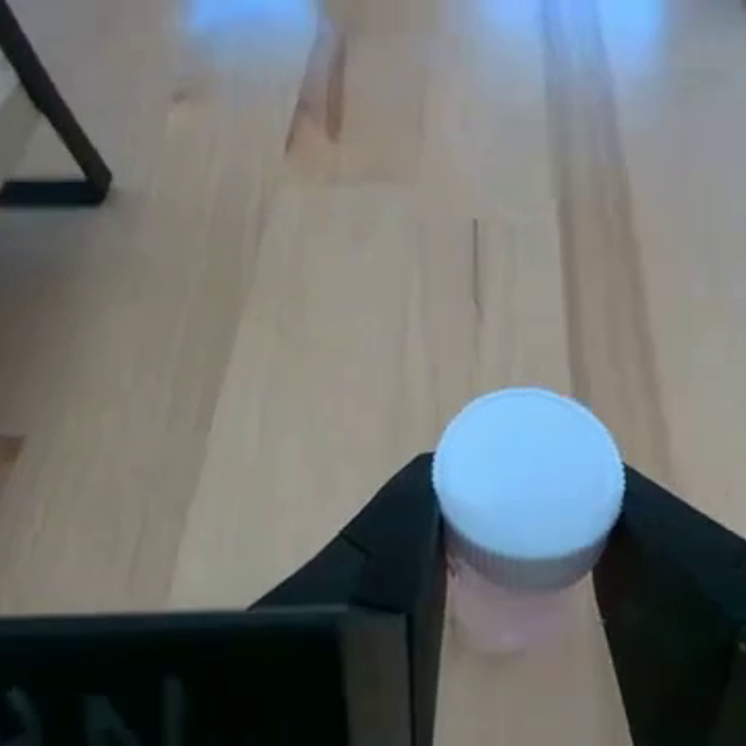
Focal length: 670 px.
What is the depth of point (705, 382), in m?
0.184
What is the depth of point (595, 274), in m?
0.206
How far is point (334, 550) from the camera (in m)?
0.073
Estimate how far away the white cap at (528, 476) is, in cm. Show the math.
Actual span ≈ 2.8 cm
Endpoints: (528, 388), (528, 587)
Apparent span = 587 - 388 = 199 px
Distance from the camera = focal length × actual span / apparent span = 670 × 2.8 / 199 = 9.4 cm
